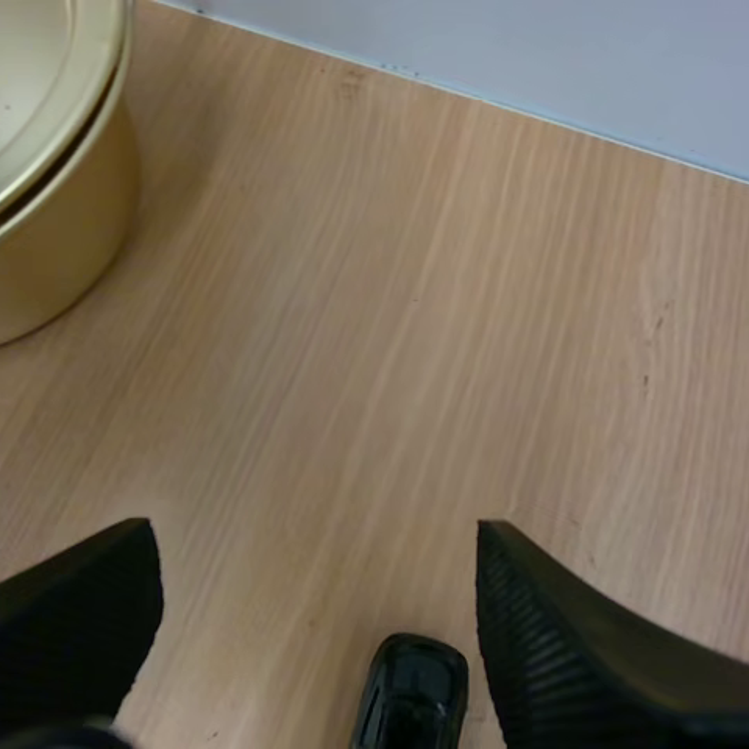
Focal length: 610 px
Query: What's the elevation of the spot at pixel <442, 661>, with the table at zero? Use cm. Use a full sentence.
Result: Measured up from the table, the spot at pixel <442, 661> is at 2.0 cm.
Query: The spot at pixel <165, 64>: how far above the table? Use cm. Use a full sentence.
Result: The spot at pixel <165, 64> is 0.0 cm above the table.
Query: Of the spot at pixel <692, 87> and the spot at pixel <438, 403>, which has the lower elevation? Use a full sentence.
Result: The one that's lower is the spot at pixel <438, 403>.
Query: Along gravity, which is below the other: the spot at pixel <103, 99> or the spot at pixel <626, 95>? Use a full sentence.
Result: Of the spot at pixel <103, 99> and the spot at pixel <626, 95>, the spot at pixel <626, 95> is lower.
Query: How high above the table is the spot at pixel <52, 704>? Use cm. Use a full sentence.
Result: The spot at pixel <52, 704> is 10.5 cm above the table.
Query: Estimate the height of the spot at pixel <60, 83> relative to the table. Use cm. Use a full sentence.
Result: Relative to the table, the height of the spot at pixel <60, 83> is 7.4 cm.
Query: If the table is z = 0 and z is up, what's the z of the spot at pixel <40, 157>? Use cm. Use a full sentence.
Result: Measured up from the table, the spot at pixel <40, 157> is at 7.4 cm.
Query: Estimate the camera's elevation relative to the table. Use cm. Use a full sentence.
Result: The lens's height over the table is 19.7 cm.
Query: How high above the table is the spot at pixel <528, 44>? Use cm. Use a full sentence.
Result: Relative to the table, the height of the spot at pixel <528, 44> is 3.1 cm.
